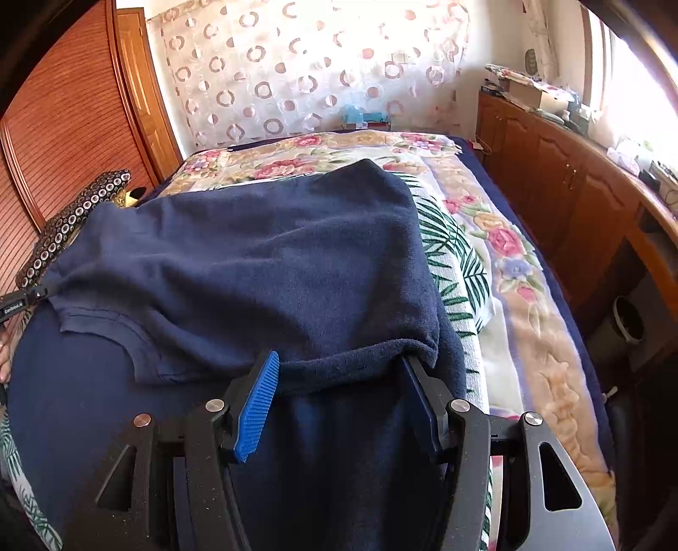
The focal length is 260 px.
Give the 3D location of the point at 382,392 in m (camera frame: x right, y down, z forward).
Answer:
(0.021, 0.049, 0.114)

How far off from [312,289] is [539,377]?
1.377 feet

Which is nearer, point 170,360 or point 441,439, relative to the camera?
point 441,439

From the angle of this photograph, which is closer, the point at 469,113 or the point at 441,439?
the point at 441,439

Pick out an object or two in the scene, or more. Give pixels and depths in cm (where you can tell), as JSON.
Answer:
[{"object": "wooden cabinet", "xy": [572, 204]}, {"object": "navy garment", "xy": [254, 263], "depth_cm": 16.0}, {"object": "wooden wardrobe", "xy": [64, 106]}, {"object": "floral bedspread", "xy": [509, 254], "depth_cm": 51.4}]

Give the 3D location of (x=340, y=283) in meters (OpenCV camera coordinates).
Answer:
(0.001, -0.003, 0.148)

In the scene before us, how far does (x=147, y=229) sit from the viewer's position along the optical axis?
0.224 m

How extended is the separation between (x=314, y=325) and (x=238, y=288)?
0.177 feet

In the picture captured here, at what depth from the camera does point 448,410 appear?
73mm

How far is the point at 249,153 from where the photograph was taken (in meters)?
1.128

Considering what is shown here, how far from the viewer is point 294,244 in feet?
0.554

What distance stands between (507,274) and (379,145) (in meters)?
0.834

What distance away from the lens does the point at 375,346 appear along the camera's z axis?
11.5 centimetres

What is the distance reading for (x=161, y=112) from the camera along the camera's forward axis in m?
1.352

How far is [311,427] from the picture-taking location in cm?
11.0

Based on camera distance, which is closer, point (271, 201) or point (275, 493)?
point (275, 493)

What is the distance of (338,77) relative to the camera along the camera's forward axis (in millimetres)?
1366

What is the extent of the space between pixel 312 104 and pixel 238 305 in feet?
6.294
